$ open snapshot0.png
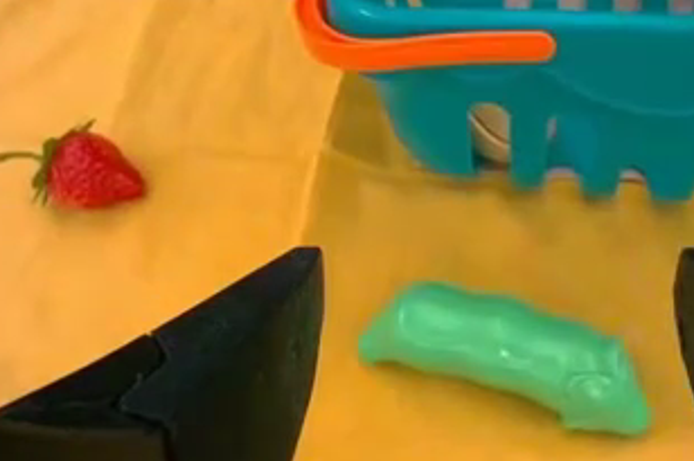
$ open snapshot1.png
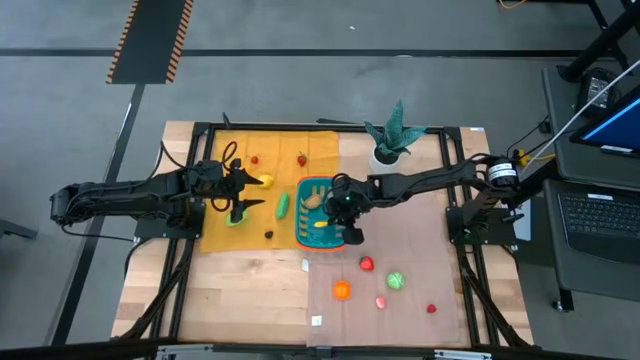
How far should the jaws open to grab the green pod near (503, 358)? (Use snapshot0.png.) 0.027 meters
